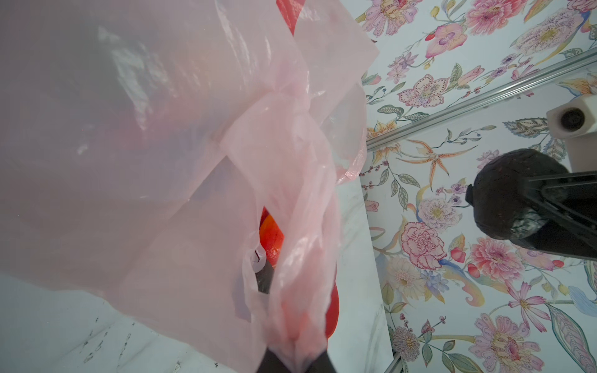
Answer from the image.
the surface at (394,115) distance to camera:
816 millimetres
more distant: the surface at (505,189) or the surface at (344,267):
the surface at (344,267)
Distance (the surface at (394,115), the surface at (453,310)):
650 millimetres
